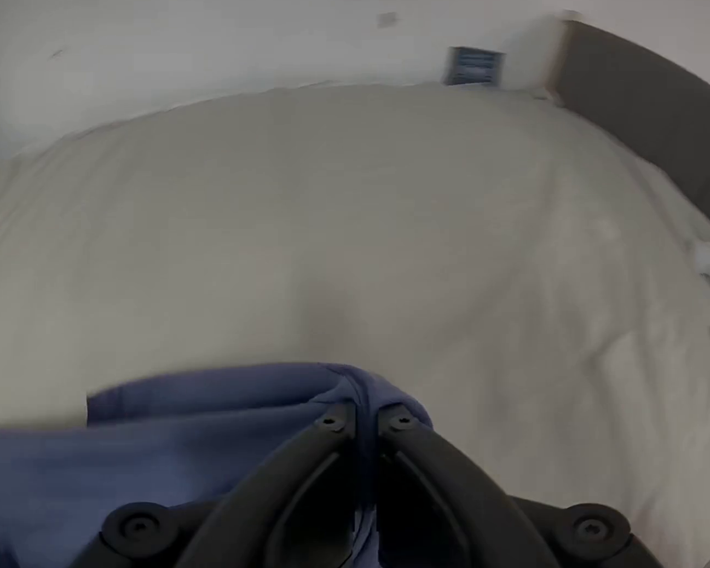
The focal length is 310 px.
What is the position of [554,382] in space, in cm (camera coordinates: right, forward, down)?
(17.5, 23.1, 9.0)

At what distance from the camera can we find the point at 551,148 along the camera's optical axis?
1.700ft

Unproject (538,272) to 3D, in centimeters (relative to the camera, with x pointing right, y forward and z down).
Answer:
(20.5, 30.8, -1.1)

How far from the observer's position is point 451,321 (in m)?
0.270

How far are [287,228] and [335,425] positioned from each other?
0.912 ft

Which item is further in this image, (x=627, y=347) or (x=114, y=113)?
(x=114, y=113)

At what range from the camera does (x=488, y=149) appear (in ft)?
1.619

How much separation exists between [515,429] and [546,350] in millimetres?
85

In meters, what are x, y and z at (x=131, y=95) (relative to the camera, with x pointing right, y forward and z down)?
(-0.610, 0.595, -0.496)

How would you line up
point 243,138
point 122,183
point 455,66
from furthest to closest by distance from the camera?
point 455,66 → point 243,138 → point 122,183

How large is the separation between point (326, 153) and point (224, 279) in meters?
0.273

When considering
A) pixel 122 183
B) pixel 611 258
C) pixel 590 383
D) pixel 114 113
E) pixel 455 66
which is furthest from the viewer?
pixel 455 66

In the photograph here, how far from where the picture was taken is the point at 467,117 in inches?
23.68

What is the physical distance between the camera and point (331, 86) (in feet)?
2.403

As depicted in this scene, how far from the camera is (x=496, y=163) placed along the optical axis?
45.9cm

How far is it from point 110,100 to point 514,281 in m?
1.016

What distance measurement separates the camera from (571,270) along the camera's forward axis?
312 millimetres

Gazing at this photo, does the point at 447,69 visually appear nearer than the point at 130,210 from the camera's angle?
No

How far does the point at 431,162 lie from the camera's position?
1.472ft

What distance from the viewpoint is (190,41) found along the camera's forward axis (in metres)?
0.549

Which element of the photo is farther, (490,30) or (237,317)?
(490,30)

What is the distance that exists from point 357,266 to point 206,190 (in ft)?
0.817

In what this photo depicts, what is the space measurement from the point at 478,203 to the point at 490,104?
20.35 inches
